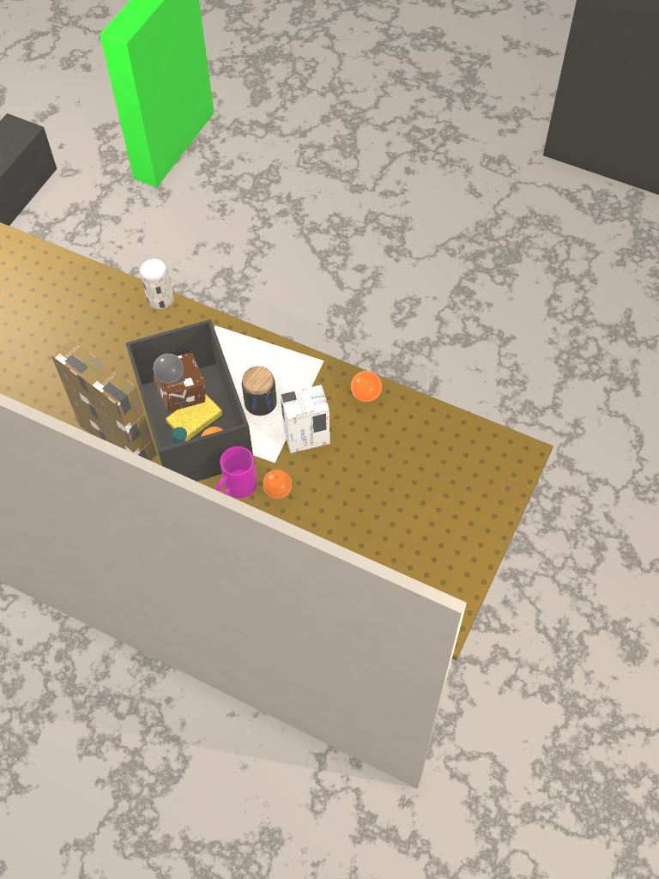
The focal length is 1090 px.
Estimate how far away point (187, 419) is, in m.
2.520
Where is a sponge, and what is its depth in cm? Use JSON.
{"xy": [195, 418], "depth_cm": 252.0}
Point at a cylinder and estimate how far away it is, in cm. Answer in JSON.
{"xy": [178, 435], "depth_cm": 246.5}
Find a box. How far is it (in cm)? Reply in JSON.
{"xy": [104, 400], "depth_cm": 228.1}
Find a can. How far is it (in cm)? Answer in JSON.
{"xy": [156, 283], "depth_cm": 262.8}
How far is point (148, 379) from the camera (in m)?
2.591
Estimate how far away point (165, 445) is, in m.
2.517
